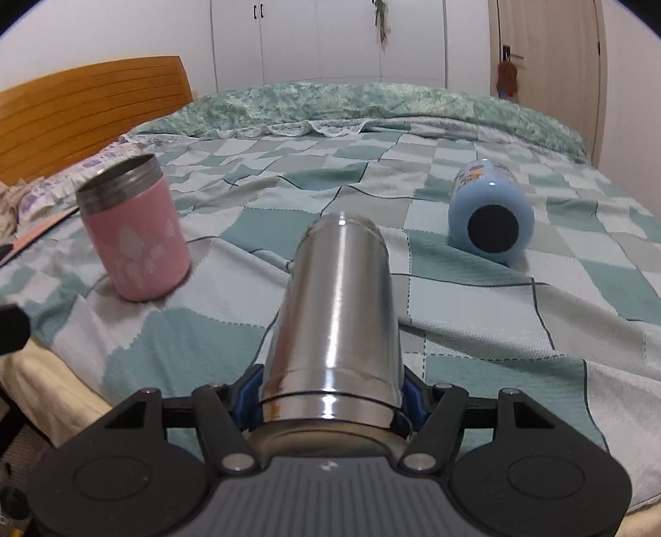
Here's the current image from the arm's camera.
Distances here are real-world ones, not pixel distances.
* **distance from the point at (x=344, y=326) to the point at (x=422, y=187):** 35.1 centimeters
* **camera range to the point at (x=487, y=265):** 22.3 centimeters
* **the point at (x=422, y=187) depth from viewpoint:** 41.1 centimeters
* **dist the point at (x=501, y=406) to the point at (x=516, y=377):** 8.8 centimeters
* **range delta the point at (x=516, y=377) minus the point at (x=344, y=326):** 2.8 centimeters
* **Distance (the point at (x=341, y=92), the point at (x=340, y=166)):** 62.5 centimeters
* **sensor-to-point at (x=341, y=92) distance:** 95.7 centimeters
